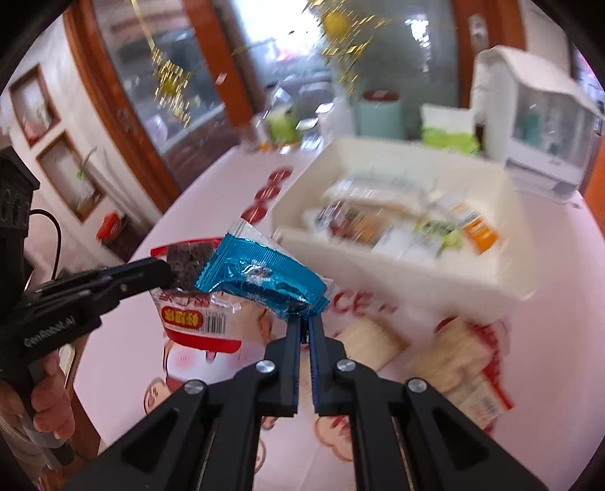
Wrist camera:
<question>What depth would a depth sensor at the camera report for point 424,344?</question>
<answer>~8.6 inches</answer>
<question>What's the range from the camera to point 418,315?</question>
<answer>~9.5 inches</answer>
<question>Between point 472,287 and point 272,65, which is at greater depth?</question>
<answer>Point 272,65</answer>
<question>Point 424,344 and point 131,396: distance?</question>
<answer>~16.8 inches</answer>
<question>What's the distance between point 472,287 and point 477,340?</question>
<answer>~2.5 inches</answer>
